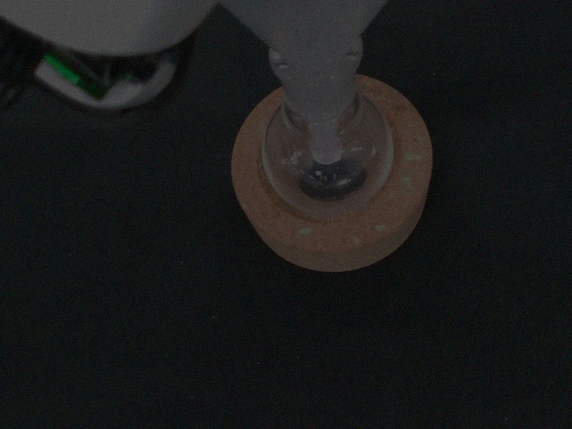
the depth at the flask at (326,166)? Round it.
about 20 centimeters
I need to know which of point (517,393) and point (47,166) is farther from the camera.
point (47,166)
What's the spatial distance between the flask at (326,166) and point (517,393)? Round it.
about 11 centimeters
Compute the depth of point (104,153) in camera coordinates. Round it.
about 26 centimeters
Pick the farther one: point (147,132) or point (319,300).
point (147,132)
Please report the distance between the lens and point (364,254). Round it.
about 21 centimeters
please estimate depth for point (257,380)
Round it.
about 21 centimeters
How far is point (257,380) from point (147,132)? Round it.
about 13 centimeters
